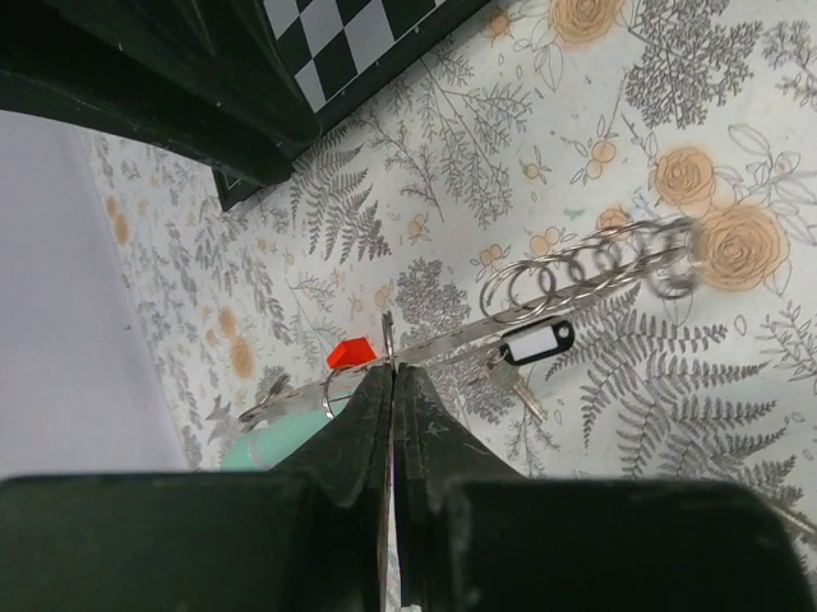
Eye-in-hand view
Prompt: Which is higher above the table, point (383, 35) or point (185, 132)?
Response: Point (185, 132).

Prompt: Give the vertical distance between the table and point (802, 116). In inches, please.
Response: Approximately 0.0 in.

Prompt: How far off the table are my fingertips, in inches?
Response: Approximately 7.1 in.

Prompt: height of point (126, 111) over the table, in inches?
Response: Approximately 8.6 in.

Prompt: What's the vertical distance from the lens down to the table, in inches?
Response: Approximately 11.4 in.

